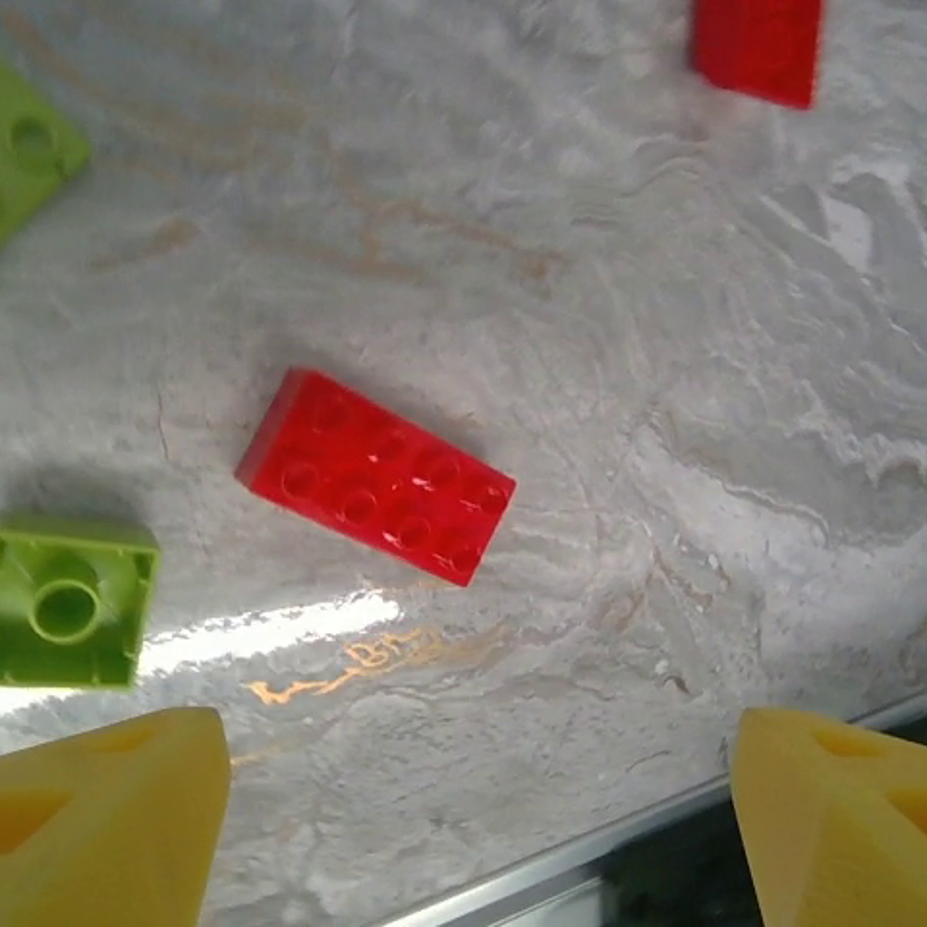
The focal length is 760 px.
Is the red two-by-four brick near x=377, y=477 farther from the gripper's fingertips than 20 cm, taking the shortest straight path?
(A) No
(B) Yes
(A) No
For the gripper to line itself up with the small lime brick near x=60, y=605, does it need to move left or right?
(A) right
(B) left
(B) left
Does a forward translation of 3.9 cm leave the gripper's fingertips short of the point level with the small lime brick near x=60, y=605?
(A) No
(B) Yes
(B) Yes
